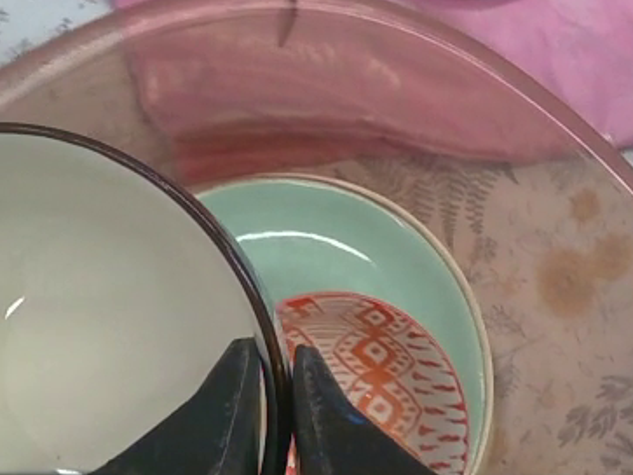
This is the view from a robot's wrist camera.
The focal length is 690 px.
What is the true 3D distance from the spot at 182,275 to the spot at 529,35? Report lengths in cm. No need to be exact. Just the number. 39
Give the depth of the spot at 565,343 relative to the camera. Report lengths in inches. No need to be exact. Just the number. 18
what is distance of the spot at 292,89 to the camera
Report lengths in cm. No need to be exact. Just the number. 38
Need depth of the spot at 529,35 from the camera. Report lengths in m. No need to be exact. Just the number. 0.47
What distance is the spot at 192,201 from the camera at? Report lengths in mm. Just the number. 128
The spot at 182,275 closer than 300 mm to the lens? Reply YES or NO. YES
